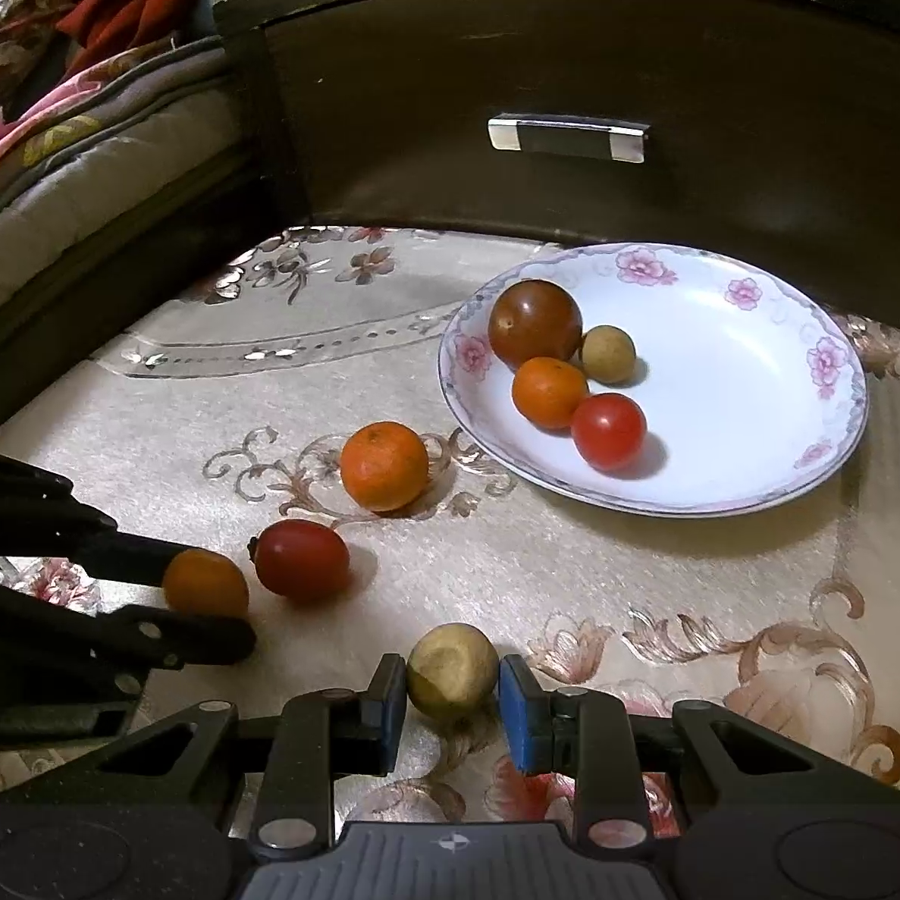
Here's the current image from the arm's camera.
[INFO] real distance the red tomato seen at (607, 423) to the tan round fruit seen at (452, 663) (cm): 11
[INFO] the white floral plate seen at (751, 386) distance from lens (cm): 22
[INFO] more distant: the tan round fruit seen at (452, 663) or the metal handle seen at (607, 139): metal handle
